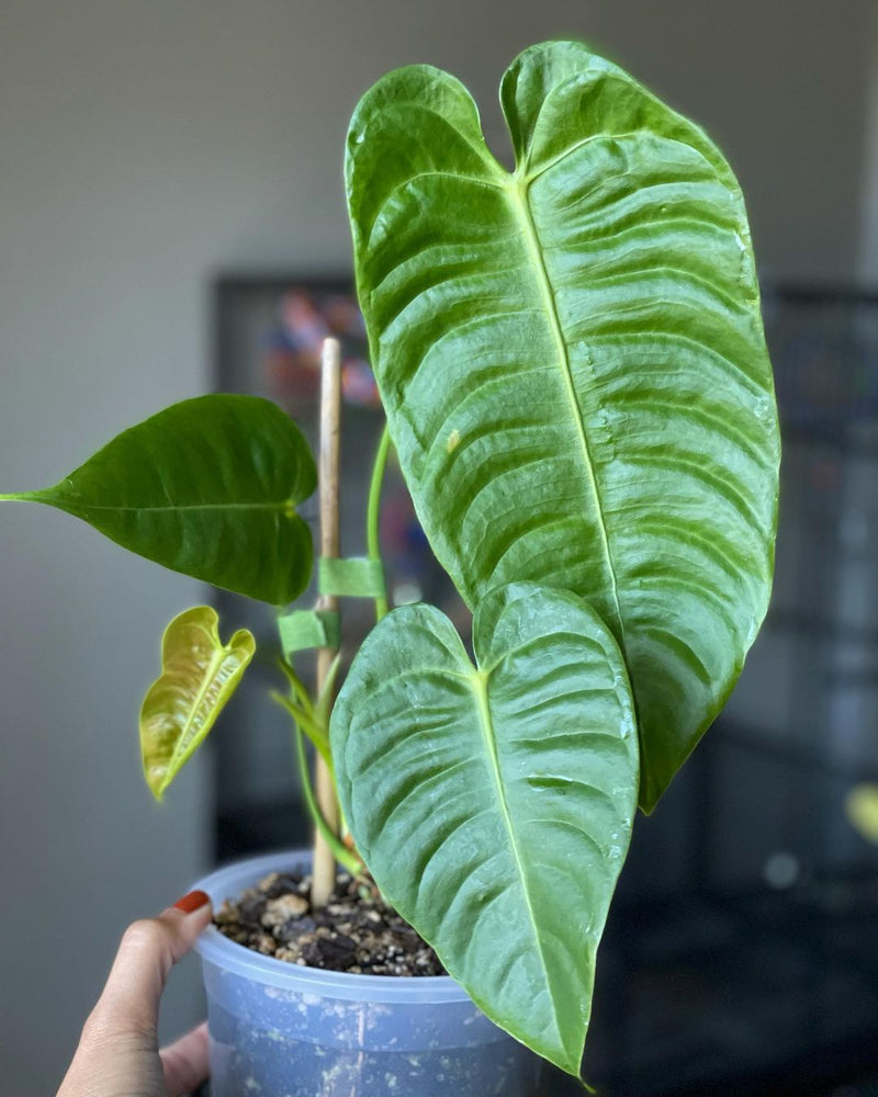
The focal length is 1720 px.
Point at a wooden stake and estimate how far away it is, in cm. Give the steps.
Location: (328, 602)
Endpoints: (324, 905), (333, 339)
Span in the image = √((333 - 324)² + (905 - 339)²) = 566 px
Physical span ≈ 20.5 cm
Depth = focal length · physical span / span in the image = 1720 · 20.5 / 566 = 62.3 cm
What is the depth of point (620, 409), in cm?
53.0
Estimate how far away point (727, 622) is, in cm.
51.4
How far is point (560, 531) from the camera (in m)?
0.530
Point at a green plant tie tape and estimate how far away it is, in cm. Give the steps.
Location: (351, 577)
Endpoints: (317, 575), (383, 579)
Span in the image = √((383 - 317)² + (579 - 575)²) = 66 px
Physical span ≈ 2.3 cm
Depth = focal length · physical span / span in the image = 1720 · 2.3 / 66 = 59.9 cm
